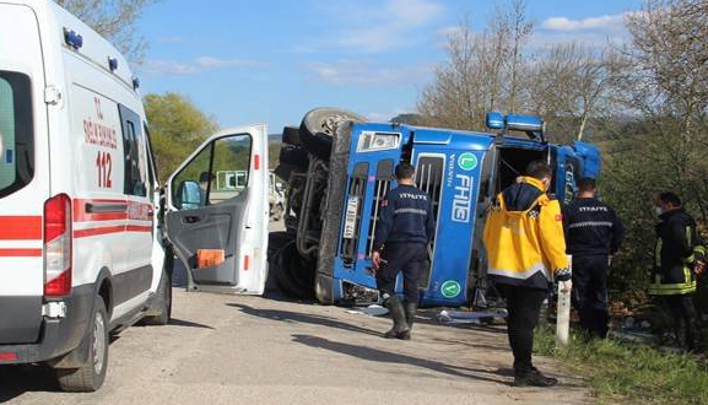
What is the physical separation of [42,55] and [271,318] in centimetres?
570

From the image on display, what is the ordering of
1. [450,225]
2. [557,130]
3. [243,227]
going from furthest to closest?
[557,130] → [450,225] → [243,227]

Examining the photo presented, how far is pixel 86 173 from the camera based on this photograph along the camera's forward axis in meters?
5.64

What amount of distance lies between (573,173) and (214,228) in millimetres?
5264

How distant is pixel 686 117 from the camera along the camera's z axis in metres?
9.95

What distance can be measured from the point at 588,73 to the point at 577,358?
64.5ft

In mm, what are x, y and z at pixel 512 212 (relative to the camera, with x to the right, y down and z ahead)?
(1278, 84, 6810)

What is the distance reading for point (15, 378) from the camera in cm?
656

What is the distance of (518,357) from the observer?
683 cm

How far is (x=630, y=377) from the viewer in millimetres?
7096

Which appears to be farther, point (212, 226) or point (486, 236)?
point (212, 226)

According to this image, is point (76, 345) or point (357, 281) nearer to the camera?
point (76, 345)

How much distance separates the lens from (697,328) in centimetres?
970

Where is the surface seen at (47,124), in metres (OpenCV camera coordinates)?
(-1.85, -0.47, 5.17)

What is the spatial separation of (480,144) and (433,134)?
1.99ft

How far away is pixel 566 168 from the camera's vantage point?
37.5 feet

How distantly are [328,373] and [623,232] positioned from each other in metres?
3.84

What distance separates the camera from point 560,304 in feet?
28.1

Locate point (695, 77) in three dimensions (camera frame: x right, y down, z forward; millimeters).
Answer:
(3751, -1369, 9224)

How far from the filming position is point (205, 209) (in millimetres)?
9232

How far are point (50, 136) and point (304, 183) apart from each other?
777 cm

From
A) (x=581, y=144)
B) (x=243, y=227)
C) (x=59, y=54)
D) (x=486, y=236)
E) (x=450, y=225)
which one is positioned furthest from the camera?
(x=581, y=144)

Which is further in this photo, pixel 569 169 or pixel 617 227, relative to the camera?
pixel 569 169
